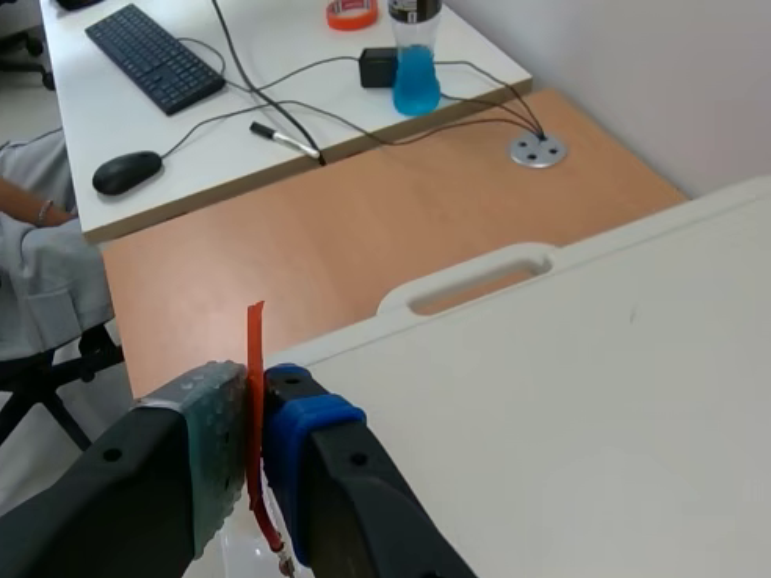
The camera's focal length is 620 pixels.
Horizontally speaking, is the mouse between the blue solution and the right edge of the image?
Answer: no
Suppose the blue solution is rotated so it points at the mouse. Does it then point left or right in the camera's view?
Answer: left
